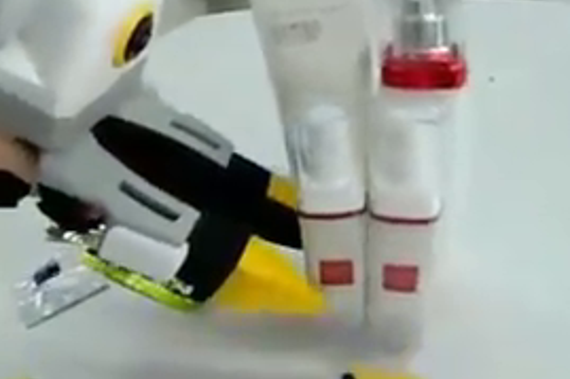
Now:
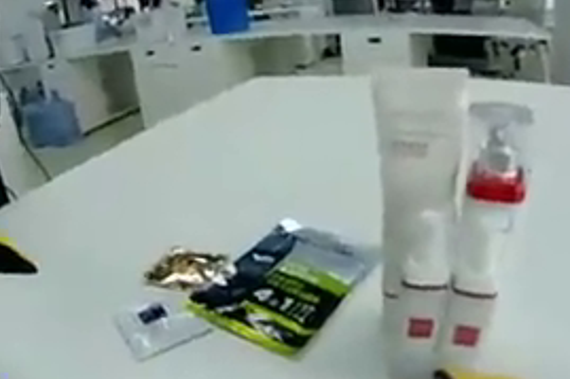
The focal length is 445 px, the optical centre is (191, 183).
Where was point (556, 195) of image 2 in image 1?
[524, 104]
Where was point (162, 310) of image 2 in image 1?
[57, 267]
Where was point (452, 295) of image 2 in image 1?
[371, 223]
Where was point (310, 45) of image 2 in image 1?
out of view
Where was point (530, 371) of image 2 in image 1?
[503, 319]
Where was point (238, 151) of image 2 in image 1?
[167, 89]
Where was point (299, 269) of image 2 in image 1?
hidden
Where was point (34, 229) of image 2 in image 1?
out of view
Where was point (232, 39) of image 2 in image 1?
out of view
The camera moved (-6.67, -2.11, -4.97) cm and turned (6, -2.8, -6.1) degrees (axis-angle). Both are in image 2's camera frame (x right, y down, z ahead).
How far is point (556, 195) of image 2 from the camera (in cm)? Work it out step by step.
Same point in image 1: (524, 104)
Lens distortion: too large to triangulate
Depth: about 38.7 cm
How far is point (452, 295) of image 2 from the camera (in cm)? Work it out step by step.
Same point in image 1: (371, 223)
Lens distortion: too large to triangulate
Depth: about 20.3 cm
